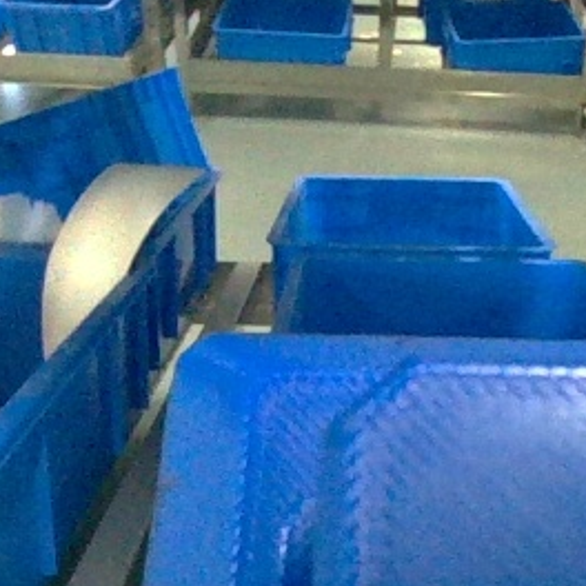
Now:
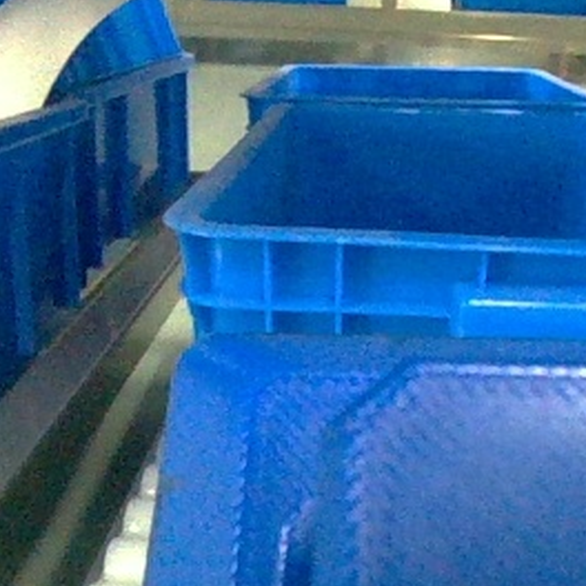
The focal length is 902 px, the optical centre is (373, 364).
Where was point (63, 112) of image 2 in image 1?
[142, 276]
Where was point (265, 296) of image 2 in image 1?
hidden
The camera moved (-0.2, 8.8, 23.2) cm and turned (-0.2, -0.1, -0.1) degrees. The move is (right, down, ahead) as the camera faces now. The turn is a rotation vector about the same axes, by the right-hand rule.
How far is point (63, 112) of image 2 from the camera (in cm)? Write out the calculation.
In image 1: (142, 276)
Lens distortion: small
Corrected for the turn = (142, 276) rotated by (0.2, 0.1, 0.1) degrees = (144, 272)
Shift in y = 272 − 112 = 160 px
Pixels from centre = 272 − 364 = -92 px
Depth = (focal length × move down − pixels from centre × move ahead) / shift = (902 × 8.8 − (-92) × 23.2) / 160 = (7937.6 − (-2134.4)) / 160 = 10072 / 160 = 63.0 cm
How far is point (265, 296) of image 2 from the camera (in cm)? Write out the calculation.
In image 1: hidden, so can't triangulate
Depth ≈ 32.9 cm
